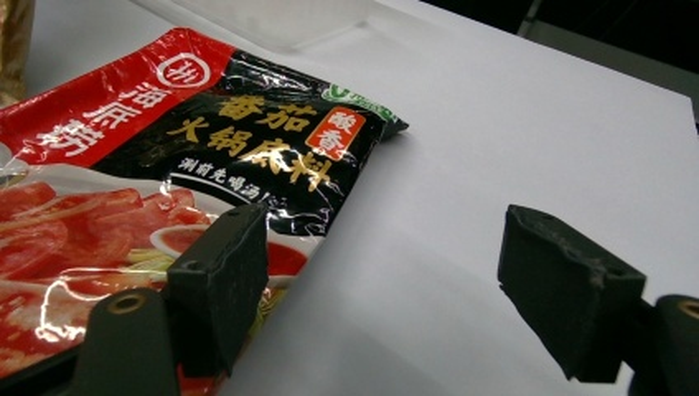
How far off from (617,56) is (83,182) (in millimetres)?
1766

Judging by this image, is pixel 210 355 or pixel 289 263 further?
pixel 289 263

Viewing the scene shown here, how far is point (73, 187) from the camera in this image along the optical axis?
0.132 meters

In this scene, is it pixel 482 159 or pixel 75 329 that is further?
pixel 482 159

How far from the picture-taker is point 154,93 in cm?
18.4

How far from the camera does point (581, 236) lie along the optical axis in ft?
0.260

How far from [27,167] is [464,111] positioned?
0.250 metres

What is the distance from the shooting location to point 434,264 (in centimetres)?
16.3

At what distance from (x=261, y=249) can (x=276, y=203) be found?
5.5cm

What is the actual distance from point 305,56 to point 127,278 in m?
0.228

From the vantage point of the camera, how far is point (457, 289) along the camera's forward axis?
0.155m

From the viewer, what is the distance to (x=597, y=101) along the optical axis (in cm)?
30.9

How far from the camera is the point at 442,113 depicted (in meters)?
0.256

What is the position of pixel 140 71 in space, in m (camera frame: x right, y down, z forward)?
(-0.111, -0.068, 0.190)

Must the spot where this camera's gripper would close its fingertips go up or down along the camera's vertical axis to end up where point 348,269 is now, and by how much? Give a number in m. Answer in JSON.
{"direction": "down", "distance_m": 0.022}

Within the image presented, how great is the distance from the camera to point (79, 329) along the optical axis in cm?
9.0

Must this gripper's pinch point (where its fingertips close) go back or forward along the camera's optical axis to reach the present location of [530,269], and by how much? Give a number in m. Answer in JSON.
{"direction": "back", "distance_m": 0.028}

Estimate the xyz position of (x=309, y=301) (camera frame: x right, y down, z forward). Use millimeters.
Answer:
(-15, 40, 142)

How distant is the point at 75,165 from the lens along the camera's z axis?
0.476 feet

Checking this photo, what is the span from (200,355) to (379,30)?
34.4cm

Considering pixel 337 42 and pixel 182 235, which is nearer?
pixel 182 235

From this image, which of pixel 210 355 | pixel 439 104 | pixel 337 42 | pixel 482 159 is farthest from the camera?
pixel 337 42

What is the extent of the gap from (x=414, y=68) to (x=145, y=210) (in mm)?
242

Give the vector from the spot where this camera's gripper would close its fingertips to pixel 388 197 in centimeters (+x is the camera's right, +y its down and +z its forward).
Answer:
(1.2, -0.9, 7.6)

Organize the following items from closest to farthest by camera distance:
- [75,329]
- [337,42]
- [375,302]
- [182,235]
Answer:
[75,329]
[182,235]
[375,302]
[337,42]

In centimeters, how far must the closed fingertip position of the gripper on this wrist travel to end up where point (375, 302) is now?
4.7

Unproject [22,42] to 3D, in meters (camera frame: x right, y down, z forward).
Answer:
(-0.172, -0.083, 0.188)
